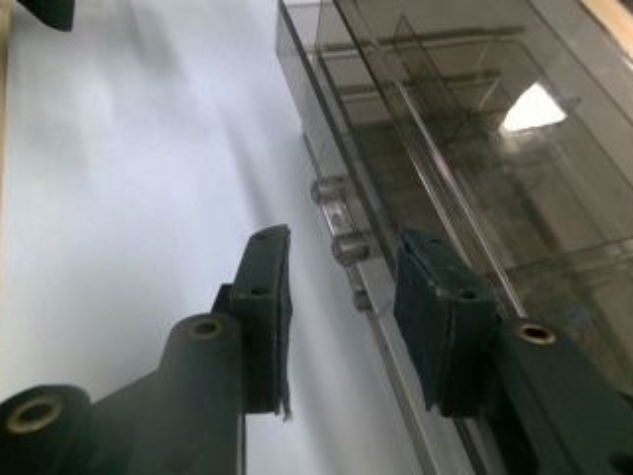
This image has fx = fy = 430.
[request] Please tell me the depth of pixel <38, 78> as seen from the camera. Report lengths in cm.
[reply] 28.5
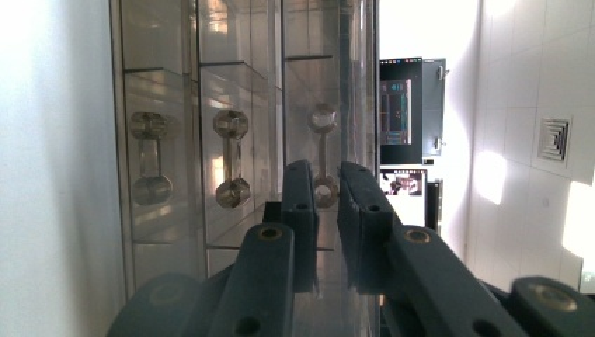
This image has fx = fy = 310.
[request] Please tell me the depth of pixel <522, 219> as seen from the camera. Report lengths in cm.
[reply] 305.7
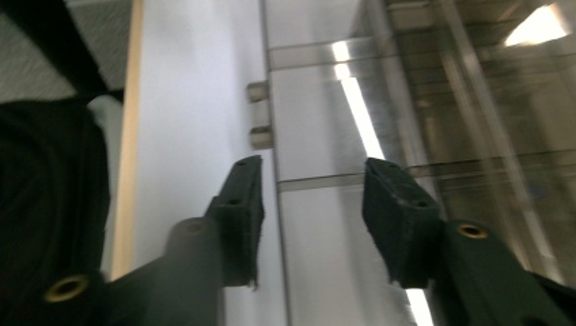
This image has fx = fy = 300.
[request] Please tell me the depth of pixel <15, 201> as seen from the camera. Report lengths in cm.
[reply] 27.2
